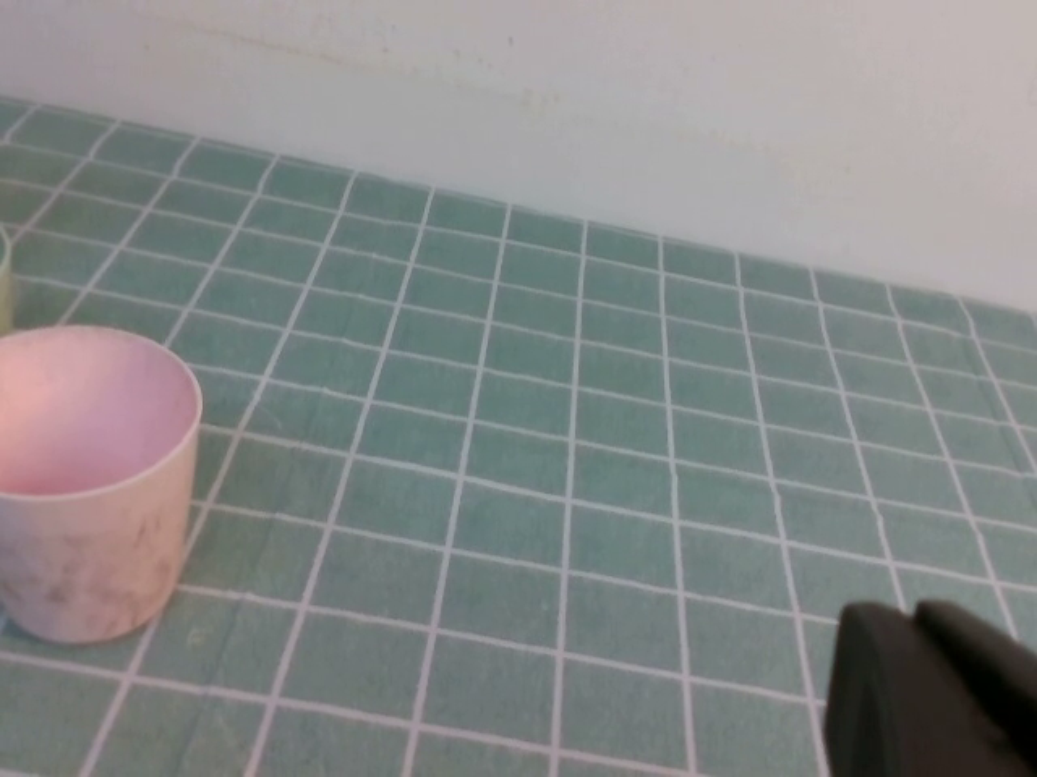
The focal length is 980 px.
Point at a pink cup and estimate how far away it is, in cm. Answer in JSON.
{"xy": [99, 403], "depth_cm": 31.4}
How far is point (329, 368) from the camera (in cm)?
42.0
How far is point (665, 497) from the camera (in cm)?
40.5
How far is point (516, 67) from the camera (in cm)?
51.3
